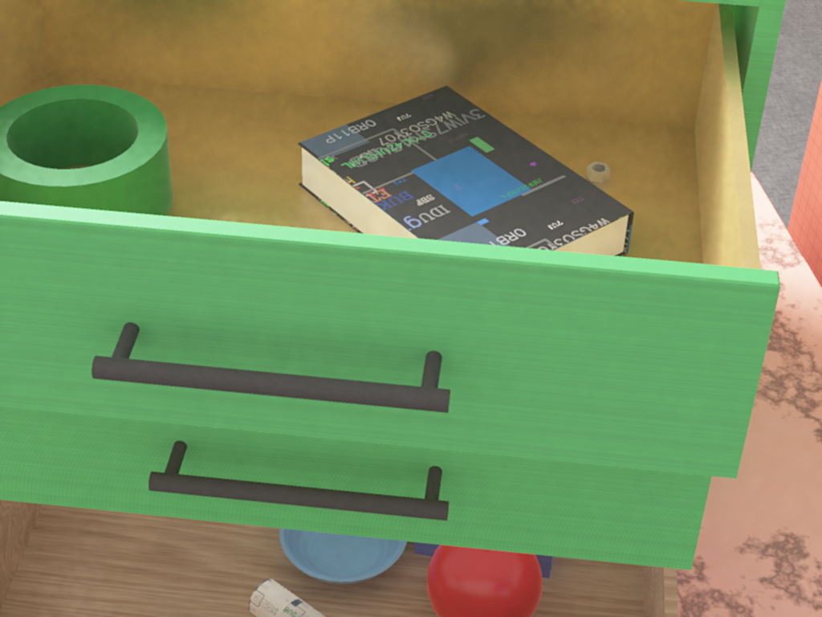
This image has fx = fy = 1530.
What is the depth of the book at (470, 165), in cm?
91.9
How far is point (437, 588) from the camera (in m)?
1.000
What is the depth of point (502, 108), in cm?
101.6
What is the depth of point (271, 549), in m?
1.085
